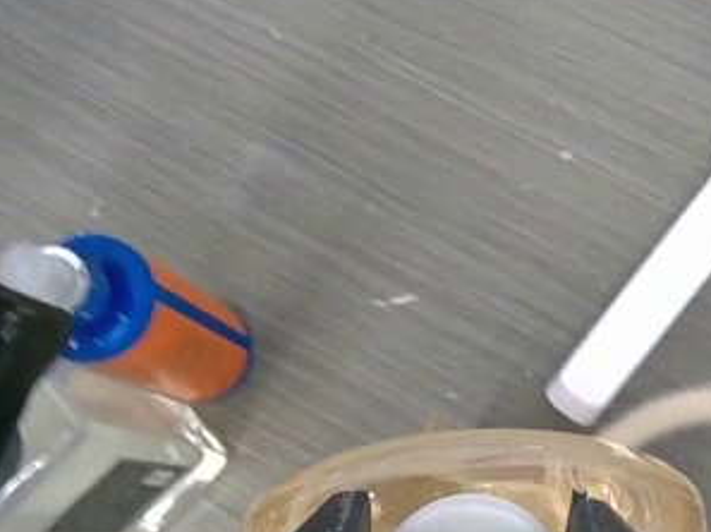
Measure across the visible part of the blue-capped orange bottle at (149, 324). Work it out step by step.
Physical size ≈ 5.4 cm
Edges: (129, 383), (168, 269)
Apparent size = sqrt((168 - 129)^2 + (383 - 269)^2) = 120 px
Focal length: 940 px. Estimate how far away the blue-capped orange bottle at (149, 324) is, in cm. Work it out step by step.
Depth = focal length * physical size / apparent size = 940 * 5.4 / 120 = 42.3 cm
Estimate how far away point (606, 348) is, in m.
0.48
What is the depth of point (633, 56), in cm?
52.3
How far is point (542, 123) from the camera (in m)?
0.52
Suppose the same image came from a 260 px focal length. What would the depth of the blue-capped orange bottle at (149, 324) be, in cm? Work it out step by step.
Depth = focal length * physical size / apparent size = 260 * 5.4 / 120 = 11.7 cm
